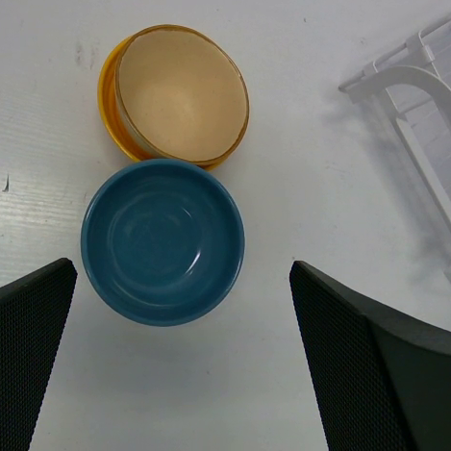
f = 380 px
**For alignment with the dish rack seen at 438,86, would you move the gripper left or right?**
The dish rack seen at 438,86? right.

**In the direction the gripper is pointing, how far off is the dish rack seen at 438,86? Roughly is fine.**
About 18 centimeters, forward only.

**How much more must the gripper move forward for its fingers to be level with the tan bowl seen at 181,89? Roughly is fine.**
Around 23 centimeters forward.

